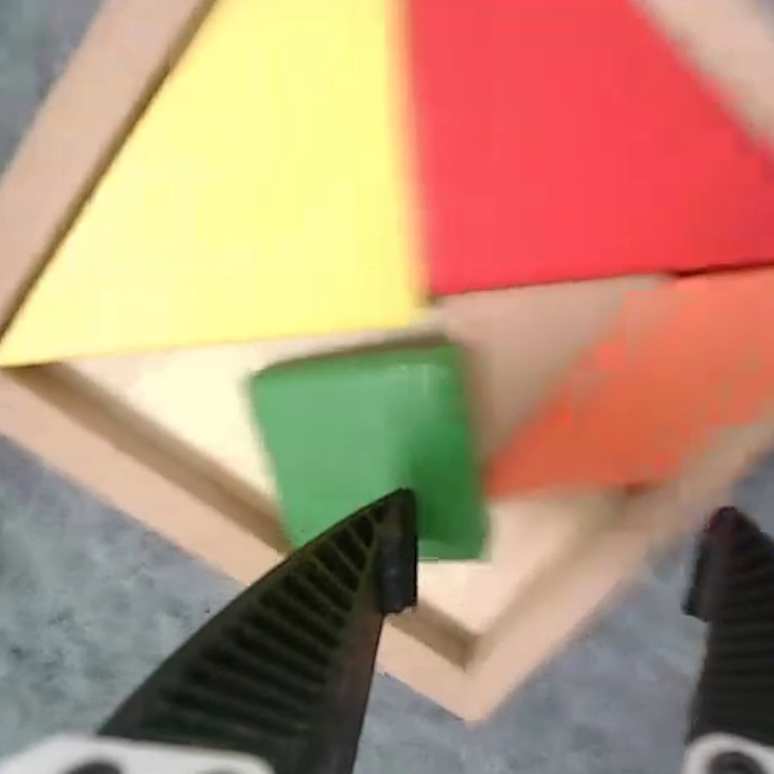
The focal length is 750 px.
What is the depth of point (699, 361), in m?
0.12
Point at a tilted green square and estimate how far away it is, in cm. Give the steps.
Location: (368, 435)
Opposite edges: (273, 472), (476, 443)
Apparent span = √((476 − 273)² + (472 − 443)²) = 205 px
Physical span ≈ 3.6 cm
Distance = focal length × physical span ÷ apparent span = 750 × 3.6 ÷ 205 = 13.2 cm
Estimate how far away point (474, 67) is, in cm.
10.9
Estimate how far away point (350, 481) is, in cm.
13.0
